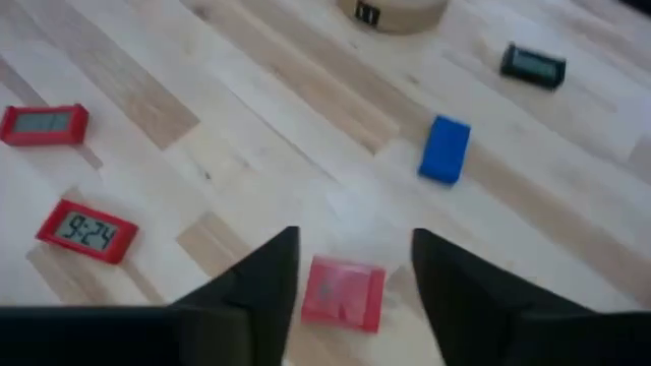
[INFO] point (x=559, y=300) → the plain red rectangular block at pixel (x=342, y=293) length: 19 centimetres.
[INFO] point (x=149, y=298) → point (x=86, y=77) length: 24 centimetres.
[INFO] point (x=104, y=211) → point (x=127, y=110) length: 11 centimetres.
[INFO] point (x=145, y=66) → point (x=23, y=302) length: 24 centimetres.
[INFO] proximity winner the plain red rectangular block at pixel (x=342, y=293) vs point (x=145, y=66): The plain red rectangular block at pixel (x=342, y=293).
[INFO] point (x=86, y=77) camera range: 34 centimetres.
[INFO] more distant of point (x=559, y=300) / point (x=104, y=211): Point (x=104, y=211).
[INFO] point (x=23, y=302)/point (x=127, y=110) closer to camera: Point (x=23, y=302).
